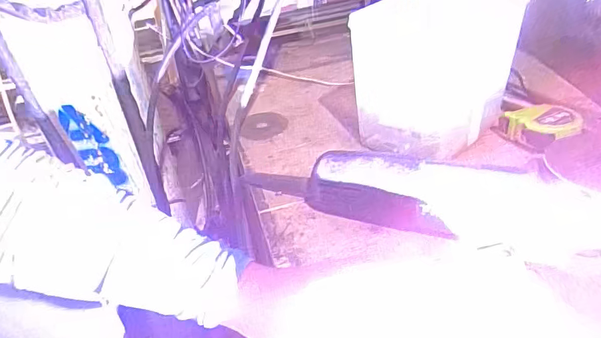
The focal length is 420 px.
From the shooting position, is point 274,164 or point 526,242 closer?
point 526,242

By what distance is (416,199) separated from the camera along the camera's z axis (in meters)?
0.35

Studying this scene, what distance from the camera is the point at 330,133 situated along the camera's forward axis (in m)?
0.55

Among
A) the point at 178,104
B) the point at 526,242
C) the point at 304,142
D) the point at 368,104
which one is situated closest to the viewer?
the point at 526,242

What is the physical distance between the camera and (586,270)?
0.33 metres

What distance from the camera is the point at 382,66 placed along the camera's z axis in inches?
19.02

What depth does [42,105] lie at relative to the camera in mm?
715

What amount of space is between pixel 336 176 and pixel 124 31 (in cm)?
55.1

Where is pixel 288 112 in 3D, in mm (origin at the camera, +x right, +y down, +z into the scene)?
(-18, -82, 608)

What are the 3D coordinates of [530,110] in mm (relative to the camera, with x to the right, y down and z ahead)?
(261, -66, 476)

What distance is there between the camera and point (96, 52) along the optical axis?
2.276 feet

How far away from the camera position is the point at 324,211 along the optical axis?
42.7 centimetres

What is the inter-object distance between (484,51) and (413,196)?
0.779 ft

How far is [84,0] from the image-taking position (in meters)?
0.64

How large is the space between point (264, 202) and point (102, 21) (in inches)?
17.28

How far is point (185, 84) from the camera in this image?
3.083 feet

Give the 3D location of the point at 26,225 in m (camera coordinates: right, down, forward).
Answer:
(-0.191, 0.039, 0.293)

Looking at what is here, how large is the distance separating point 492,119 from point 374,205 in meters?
0.23

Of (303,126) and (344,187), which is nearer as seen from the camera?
(344,187)

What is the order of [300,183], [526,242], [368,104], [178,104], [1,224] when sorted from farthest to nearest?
1. [178,104]
2. [368,104]
3. [300,183]
4. [526,242]
5. [1,224]

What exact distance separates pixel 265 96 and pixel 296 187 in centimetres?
26.4

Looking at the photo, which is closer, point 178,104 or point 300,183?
point 300,183

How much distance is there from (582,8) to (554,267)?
1.273ft
